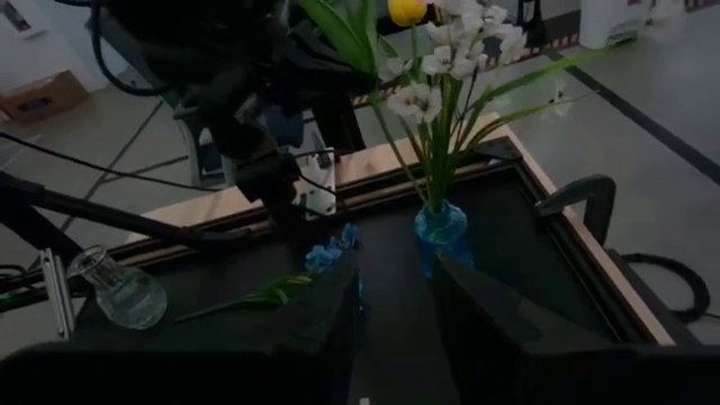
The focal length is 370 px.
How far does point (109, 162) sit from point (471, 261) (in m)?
3.50

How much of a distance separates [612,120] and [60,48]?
5710mm

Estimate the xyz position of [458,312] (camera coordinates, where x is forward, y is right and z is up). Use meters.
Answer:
(0.085, 0.022, -0.025)

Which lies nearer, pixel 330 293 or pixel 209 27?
pixel 330 293

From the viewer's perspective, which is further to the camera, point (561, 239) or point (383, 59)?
point (561, 239)

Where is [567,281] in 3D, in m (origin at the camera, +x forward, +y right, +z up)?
(0.412, 0.232, -0.088)

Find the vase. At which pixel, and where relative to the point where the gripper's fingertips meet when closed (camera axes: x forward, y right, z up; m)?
[442,230], offset (0.293, 0.077, -0.010)

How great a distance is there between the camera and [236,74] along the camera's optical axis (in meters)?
0.28

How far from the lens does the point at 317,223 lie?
58.0cm

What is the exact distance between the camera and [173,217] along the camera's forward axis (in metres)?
0.72

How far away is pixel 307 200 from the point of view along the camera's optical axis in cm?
59.7

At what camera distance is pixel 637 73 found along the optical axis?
2096 mm

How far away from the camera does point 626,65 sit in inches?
85.87

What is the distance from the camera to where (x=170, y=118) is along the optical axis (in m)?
3.43

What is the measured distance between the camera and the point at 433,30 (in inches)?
10.68

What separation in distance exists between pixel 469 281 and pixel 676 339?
0.39 m

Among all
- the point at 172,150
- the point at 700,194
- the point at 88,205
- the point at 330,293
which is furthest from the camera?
the point at 172,150

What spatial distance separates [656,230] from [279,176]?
149.6 centimetres
